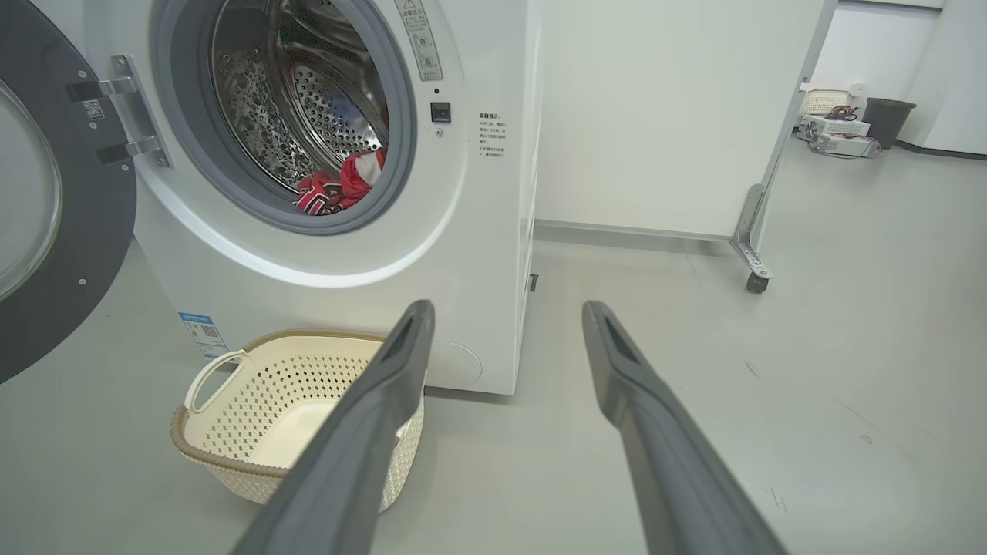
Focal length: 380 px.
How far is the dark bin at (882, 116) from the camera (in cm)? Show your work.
True span ≈ 22.2 cm
Edges: (867, 107), (900, 127)
Span in the image = sqrt((900 - 867)^2 + (127 - 107)^2) = 39 px
Distance from the camera = focal length * true span / span in the image = 380 * 22.2 / 39 = 216.3 cm
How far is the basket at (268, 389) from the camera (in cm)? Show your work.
True span ≈ 21.8 cm
Edges: (209, 470), (312, 330)
Span in the image = sqrt((312 - 209)^2 + (470 - 330)^2) = 174 px
Distance from the camera = focal length * true span / span in the image = 380 * 21.8 / 174 = 47.6 cm
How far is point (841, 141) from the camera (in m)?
2.045
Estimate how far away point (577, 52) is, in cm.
82.4
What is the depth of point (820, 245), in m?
1.119
